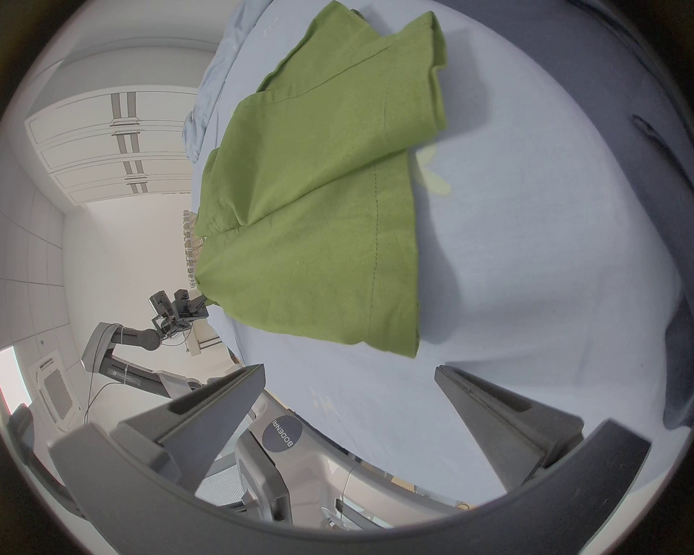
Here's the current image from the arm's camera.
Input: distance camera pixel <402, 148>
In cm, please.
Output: 7.9 centimetres.
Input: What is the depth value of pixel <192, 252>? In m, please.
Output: 0.450 metres.
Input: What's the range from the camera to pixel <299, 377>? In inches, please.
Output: 7.8 inches.
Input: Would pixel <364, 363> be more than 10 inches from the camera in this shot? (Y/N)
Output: N.
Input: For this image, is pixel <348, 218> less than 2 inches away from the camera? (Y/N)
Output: N.
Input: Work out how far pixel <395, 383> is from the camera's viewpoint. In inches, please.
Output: 4.2 inches.
